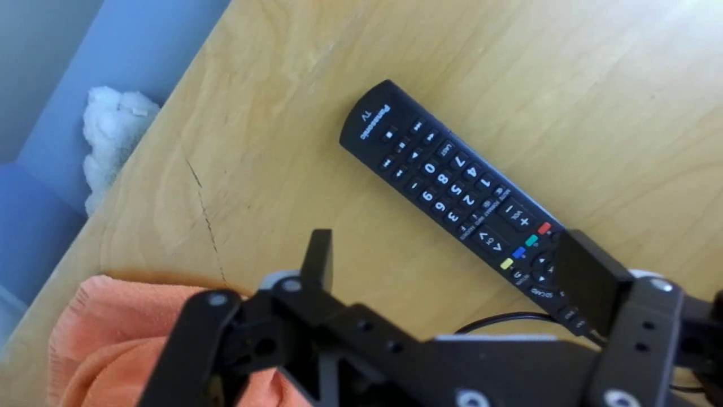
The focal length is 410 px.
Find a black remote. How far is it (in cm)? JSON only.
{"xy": [395, 136], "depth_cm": 26.7}
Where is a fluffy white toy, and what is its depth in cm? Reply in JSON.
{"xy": [119, 115], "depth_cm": 51.3}
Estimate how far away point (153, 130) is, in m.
0.304
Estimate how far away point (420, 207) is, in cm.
27.7
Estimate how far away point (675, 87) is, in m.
0.254
